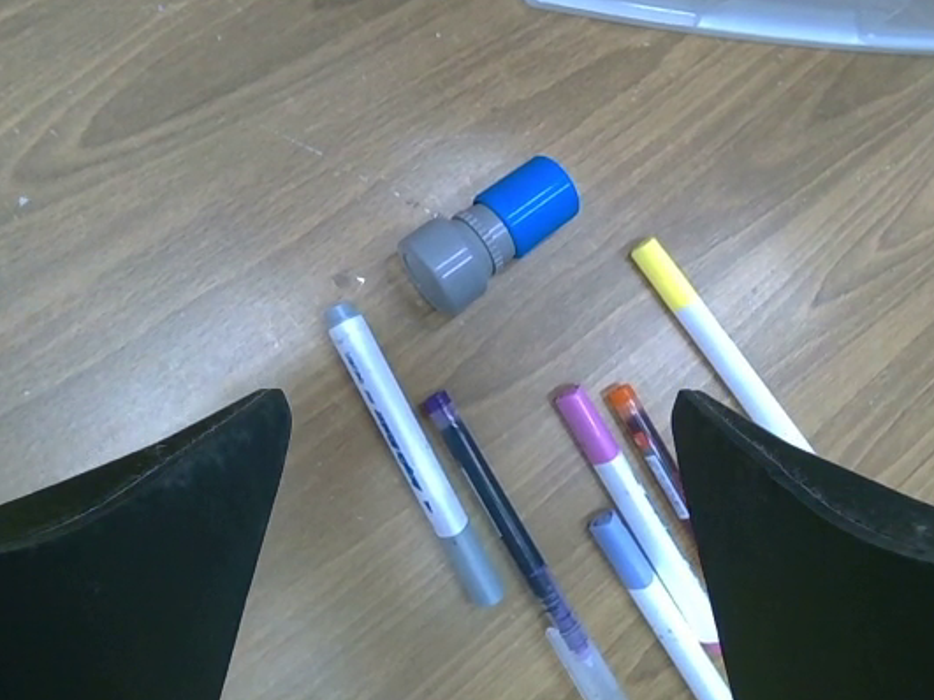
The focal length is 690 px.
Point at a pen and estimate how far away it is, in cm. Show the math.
Location: (349, 329)
Edge pixels: (335, 304), (492, 606)
Apparent size = sqrt((492 - 335)**2 + (606 - 304)**2) = 340 px
True size ~ 12.2 cm
Depth = focal length * true size / apparent size = 690 * 12.2 / 340 = 24.8 cm
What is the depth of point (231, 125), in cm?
24.6
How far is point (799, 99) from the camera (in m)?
0.307
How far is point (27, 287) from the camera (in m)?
0.227
